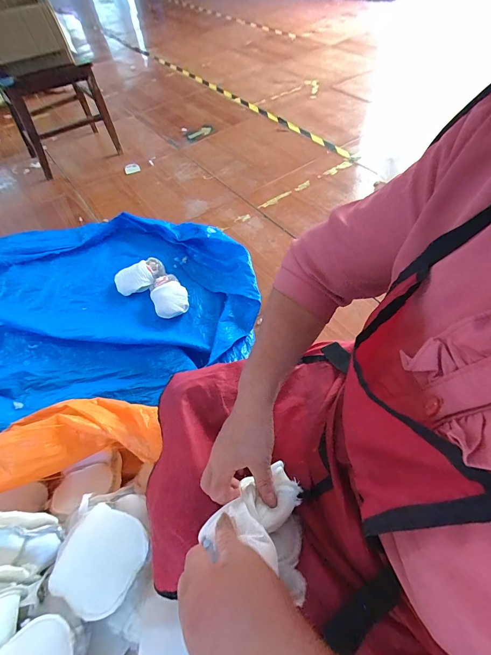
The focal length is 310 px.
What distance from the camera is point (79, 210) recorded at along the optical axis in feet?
4.677

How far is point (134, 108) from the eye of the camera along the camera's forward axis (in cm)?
187.1

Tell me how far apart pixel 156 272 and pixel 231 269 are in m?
0.279

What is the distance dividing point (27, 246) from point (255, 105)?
1687 mm

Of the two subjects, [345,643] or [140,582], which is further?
[140,582]

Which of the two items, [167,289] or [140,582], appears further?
[167,289]

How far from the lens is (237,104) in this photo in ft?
6.733

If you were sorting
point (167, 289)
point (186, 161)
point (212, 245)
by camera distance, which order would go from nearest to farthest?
1. point (167, 289)
2. point (212, 245)
3. point (186, 161)

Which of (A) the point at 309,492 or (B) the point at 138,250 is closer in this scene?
(A) the point at 309,492

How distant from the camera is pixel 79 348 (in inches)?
38.87

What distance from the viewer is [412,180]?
25.9 centimetres

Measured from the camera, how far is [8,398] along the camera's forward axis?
0.891m

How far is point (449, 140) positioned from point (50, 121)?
216.5cm

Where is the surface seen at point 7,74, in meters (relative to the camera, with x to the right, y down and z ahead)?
(-0.877, -0.933, 1.133)

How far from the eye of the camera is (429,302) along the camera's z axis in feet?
0.734

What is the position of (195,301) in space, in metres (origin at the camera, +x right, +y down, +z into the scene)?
(-0.176, -0.091, 1.088)

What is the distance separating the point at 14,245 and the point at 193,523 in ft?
4.319

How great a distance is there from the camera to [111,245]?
1.240 m

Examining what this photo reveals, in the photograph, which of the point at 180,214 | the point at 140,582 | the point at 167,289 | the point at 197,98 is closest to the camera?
the point at 140,582

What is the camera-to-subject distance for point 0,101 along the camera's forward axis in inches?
58.86

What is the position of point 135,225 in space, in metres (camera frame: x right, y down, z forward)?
(-0.455, -0.419, 1.268)

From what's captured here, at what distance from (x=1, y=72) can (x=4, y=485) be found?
1.410 metres

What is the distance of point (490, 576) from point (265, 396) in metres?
0.230
